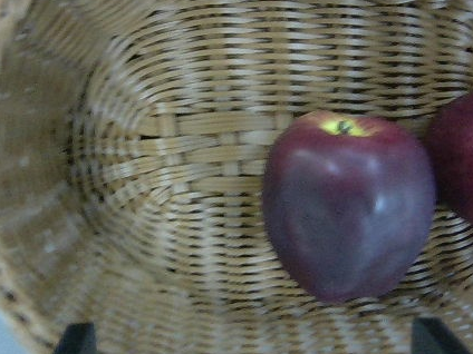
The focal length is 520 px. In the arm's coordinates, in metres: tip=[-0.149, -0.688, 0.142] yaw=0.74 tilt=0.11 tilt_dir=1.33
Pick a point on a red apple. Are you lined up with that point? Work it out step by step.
Red apple: pixel (347, 184)
Spot straight below the gripper: (213, 238)
Error right in the picture ≈ 0.053 m
Error up in the picture ≈ 0.037 m
Picture right, in the arm's axes = (cos(yaw), sin(yaw)) = (cos(0.74), sin(0.74)) = (0.738, 0.674)
Picture up, in the arm's axes = (-sin(yaw), cos(yaw)) = (-0.674, 0.738)
Move = error right × picture right + error up × picture up = 0.053 × (0.738, 0.674) + 0.037 × (-0.674, 0.738) = (0.014, 0.063) m
Target = tip + move = (-0.149, -0.688) + (0.014, 0.063) = (-0.135, -0.625) m
Distance to move = √(0.014² + 0.063²) = 0.065 m
Lined up (within 0.02 m)? 0.065 ≥ 0.02, so no
